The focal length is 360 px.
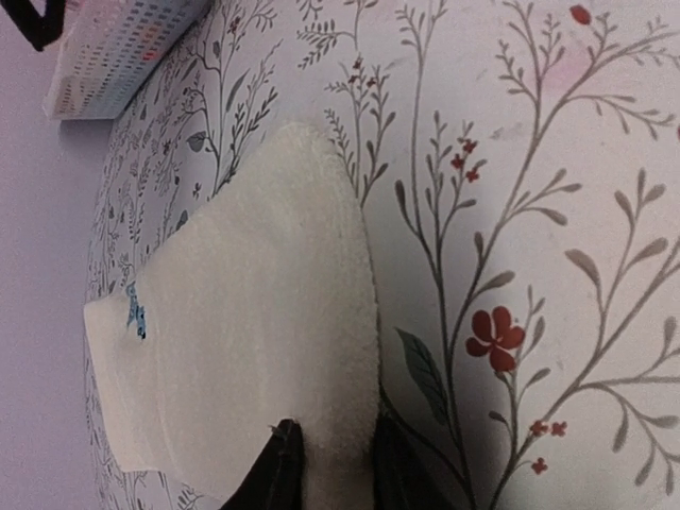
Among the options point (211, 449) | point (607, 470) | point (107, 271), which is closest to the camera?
point (607, 470)

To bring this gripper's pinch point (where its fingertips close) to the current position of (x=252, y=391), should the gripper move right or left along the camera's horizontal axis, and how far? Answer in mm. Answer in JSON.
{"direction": "left", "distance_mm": 31}

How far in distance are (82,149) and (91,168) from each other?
0.035 m

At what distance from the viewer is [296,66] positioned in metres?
0.152

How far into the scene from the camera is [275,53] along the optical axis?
167mm

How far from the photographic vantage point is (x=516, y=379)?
0.074 metres

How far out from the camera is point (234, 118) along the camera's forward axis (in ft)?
0.600

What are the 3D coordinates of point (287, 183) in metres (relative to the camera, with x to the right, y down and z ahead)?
(-0.017, -0.023, 0.126)

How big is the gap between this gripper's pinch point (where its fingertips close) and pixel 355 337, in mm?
28

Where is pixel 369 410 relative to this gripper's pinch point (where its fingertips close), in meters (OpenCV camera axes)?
(0.009, -0.007, 0.001)

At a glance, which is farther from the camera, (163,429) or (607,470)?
(163,429)

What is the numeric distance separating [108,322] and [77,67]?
0.874 ft

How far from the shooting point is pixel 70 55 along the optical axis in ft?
0.827

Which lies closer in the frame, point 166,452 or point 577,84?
point 577,84

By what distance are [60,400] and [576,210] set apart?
1.842ft

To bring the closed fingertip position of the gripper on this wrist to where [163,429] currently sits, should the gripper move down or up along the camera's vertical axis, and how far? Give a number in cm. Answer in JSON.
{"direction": "down", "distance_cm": 5.0}

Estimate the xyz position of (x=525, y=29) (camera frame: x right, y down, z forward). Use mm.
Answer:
(55, -64, 82)

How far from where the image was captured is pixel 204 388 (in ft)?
0.478

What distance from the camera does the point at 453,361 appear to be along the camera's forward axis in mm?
86

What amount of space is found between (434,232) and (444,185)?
1.3cm

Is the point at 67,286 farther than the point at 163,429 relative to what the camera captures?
Yes

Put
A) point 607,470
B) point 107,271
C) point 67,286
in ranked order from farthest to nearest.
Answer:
1. point 67,286
2. point 107,271
3. point 607,470

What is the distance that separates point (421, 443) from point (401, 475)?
26mm

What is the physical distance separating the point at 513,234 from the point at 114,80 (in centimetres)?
42.9

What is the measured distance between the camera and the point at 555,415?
66 millimetres

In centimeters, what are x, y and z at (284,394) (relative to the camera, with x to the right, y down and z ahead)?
(-1.7, 4.8, 11.2)

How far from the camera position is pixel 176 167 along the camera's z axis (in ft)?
0.756
